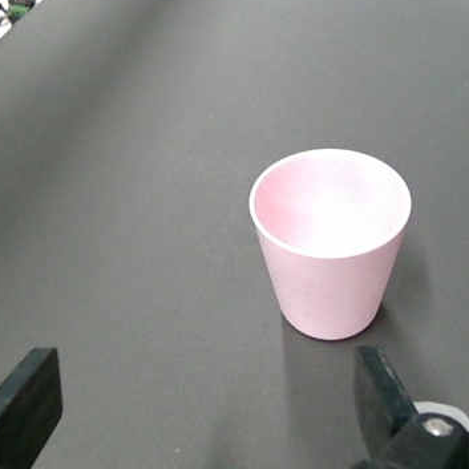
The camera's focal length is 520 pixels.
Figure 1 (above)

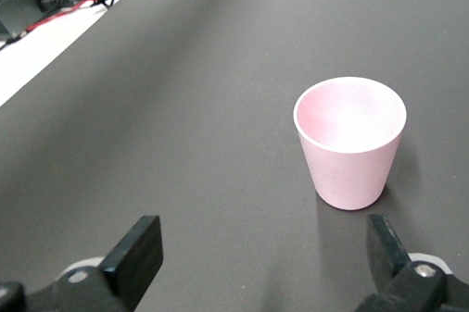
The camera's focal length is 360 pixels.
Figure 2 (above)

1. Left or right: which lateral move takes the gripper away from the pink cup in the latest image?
left
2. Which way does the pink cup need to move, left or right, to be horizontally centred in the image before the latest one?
left
